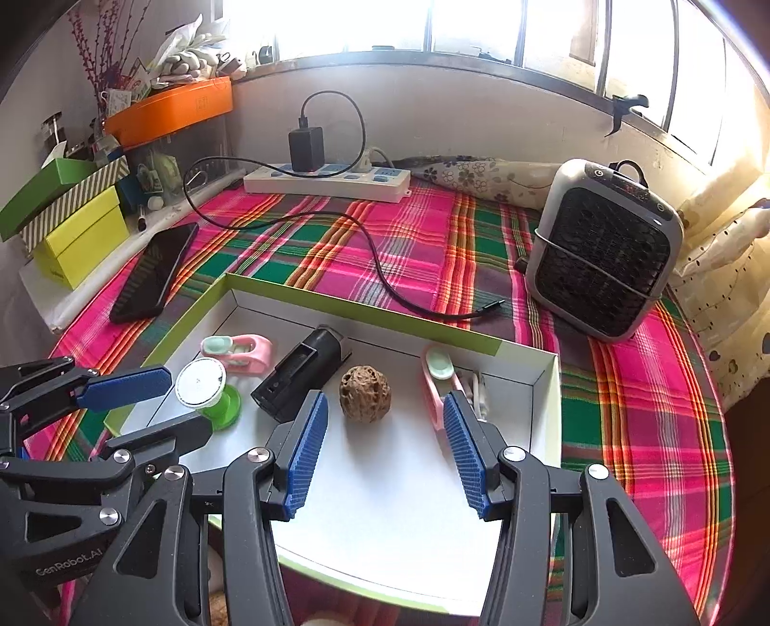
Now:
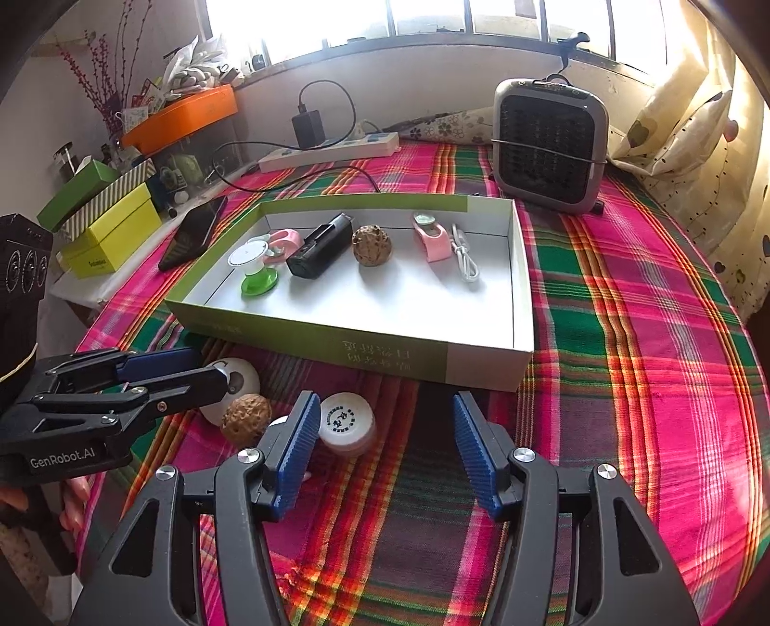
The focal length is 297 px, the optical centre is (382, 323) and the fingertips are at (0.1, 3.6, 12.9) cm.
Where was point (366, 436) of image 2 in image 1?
out of view
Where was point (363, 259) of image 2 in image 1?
[352, 419]
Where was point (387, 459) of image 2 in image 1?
out of view
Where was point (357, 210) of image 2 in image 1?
[350, 322]
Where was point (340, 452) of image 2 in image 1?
out of view
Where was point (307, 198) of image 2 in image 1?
[286, 283]
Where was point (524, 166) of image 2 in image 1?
[567, 280]
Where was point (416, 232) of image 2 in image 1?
[423, 376]
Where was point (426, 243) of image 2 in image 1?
[436, 407]
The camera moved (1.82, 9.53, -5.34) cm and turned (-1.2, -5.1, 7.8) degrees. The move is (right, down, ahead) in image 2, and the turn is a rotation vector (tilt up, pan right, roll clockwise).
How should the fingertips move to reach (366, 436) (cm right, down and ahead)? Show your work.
Match in image 1: out of view, so can't triangulate
Depth by eye ≈ 12.0 cm
Right of the camera ≈ -0.7 cm
Down from the camera ≈ 4.8 cm
From the fingertips = (right, down, depth) - fingertips = (-0.7, 4.8, 12.0) - (0.1, 3.6, 12.9) = (-0.8, 1.2, -0.9) cm
Between the fingers? yes
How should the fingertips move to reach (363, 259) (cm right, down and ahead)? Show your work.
Match in image 1: (352, 419)
Lens distortion: small
Without the rotation = (352, 419) rotated by (1.2, 5.1, -7.8) degrees = (391, 413)
Disparity in y = 413 - 259 = 154 px
Pixels from centre = 413 - 323 = 90 px
Depth = (focal length · move down - pixels from centre · move ahead) / disparity = (297 · 9.53 - 90 · (-5.34)) / 154 = (2830.41 - (-480.6)) / 154 = 3311.01 / 154 = 21.5 cm
Right of the camera = (x - centre x) · depth / focal length = (363 - 382) · 21.5 / 297 = -1.4 cm
Down from the camera = (y - centre y) · depth / focal length = (259 - 323) · 21.5 / 297 = -4.6 cm
From the fingertips = (right, down, depth) - fingertips = (-1.4, -4.6, 21.5) - (0.1, 3.6, 12.9) = (-1.5, -8.2, 8.6) cm
Between the fingers? no
